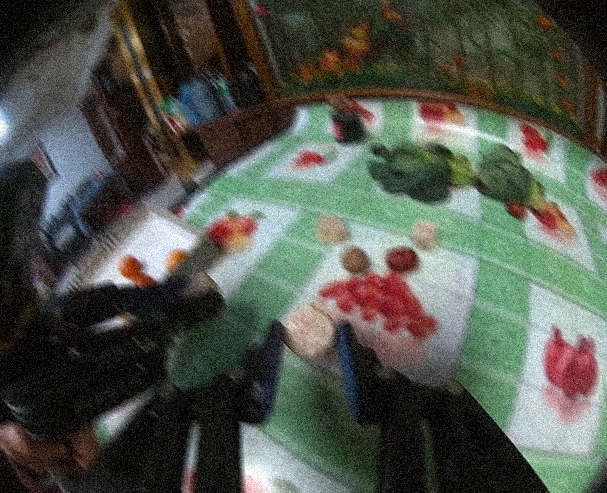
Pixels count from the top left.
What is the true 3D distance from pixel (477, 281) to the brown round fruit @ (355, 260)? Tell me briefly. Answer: Somewhere around 11 centimeters.
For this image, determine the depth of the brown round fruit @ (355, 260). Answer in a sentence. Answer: The camera is 18 centimeters from the brown round fruit @ (355, 260).
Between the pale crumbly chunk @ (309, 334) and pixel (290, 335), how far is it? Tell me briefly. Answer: About 1 centimeter, straight-line.
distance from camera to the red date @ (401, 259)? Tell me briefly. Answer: Looks like 17 centimeters.
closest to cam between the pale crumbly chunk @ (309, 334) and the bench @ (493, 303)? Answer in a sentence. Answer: I'd say the pale crumbly chunk.
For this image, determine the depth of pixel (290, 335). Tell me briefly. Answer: About 11 centimeters.
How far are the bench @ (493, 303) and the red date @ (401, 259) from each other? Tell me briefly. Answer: 9 centimeters
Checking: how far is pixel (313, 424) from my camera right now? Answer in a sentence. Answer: It's about 13 centimeters away.
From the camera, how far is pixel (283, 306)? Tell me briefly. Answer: Maybe 19 centimeters.
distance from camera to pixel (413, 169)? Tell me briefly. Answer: Roughly 24 centimeters from the viewpoint.
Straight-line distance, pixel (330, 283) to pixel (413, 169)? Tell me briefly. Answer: Somewhere around 18 centimeters.
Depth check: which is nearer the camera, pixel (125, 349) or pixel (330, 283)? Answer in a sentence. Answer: It's pixel (125, 349).
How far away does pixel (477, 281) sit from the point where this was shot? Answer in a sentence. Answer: That's 16 centimeters.
